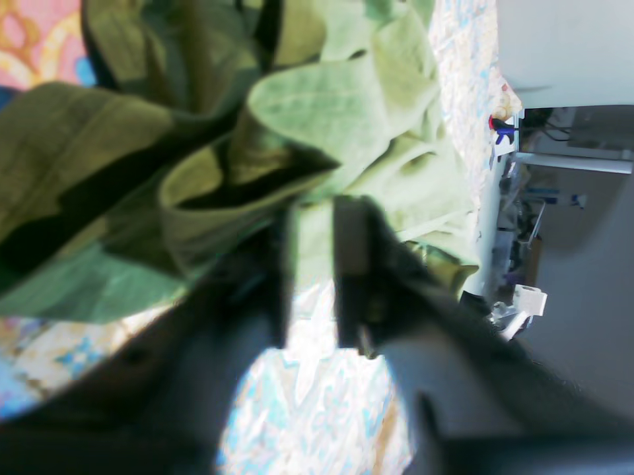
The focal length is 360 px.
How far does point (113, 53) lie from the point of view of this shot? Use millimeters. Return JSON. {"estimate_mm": 115}
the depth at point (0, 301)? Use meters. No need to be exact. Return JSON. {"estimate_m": 0.10}
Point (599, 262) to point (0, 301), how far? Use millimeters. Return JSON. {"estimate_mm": 2351}
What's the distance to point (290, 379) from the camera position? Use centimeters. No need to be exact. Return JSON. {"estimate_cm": 24}
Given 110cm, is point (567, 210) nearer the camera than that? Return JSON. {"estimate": false}
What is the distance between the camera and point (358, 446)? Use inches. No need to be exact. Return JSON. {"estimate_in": 14}
